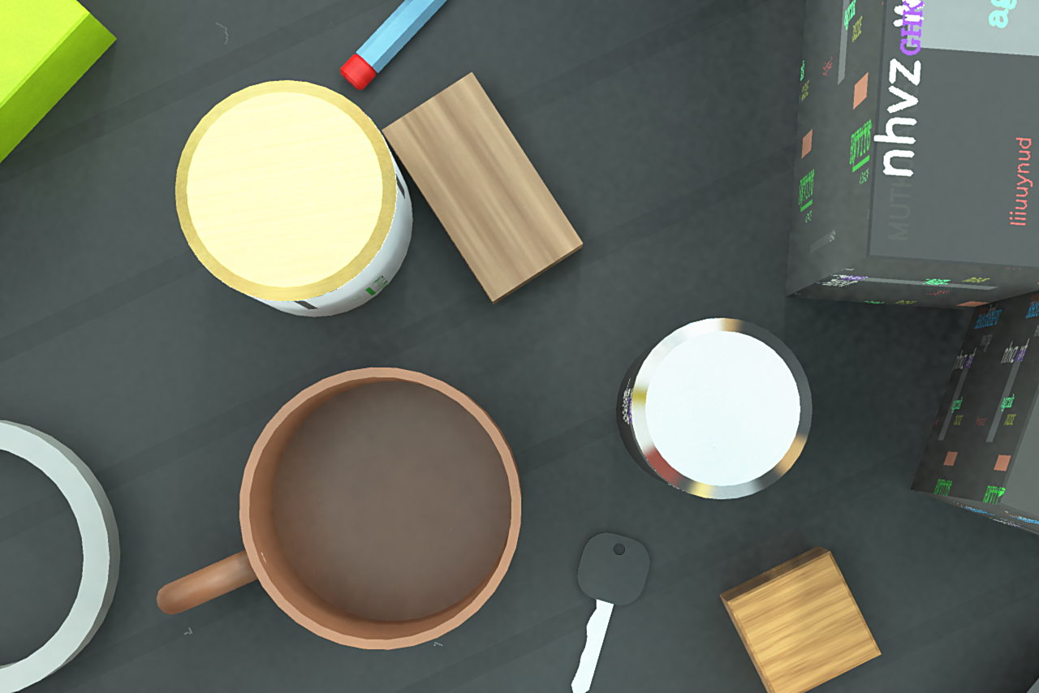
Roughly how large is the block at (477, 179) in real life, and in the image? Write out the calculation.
Physical size ≈ 6.9 cm
Opposite edges: (426, 101), (538, 274)
Apparent size = √((538 − 426)² + (274 − 101)²) = 206 px
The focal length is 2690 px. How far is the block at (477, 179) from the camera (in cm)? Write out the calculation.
Distance = focal length × physical size ÷ apparent size = 2690 × 6.9 ÷ 206 = 90.1 cm
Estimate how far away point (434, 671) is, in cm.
91.3
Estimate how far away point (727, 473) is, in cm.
78.1
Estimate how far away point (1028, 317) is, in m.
0.805
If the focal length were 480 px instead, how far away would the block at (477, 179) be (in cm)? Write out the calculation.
Distance = focal length × physical size ÷ apparent size = 480 × 6.9 ÷ 206 = 16.1 cm
